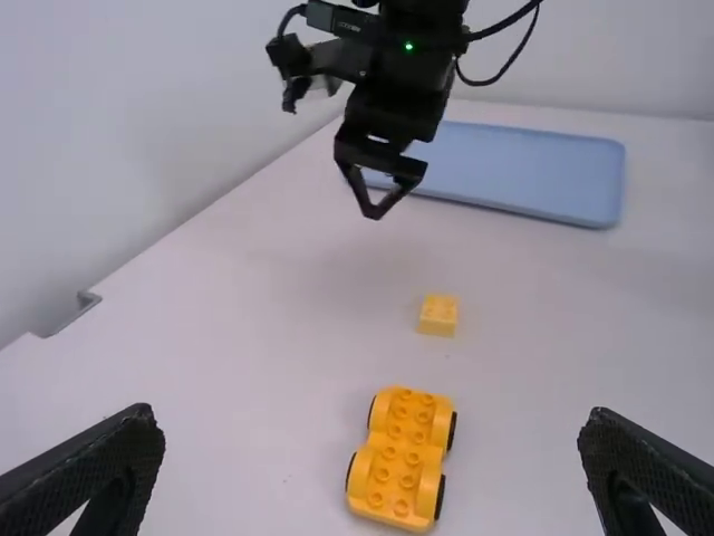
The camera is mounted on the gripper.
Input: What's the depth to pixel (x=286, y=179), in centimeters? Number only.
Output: 67.2
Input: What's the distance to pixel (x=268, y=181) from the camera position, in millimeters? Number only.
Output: 668
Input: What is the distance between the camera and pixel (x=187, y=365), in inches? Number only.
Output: 15.1
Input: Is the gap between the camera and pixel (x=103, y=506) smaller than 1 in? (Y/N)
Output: N.
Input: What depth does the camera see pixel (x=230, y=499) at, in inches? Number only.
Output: 11.4
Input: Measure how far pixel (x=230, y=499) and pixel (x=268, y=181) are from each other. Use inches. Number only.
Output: 18.9
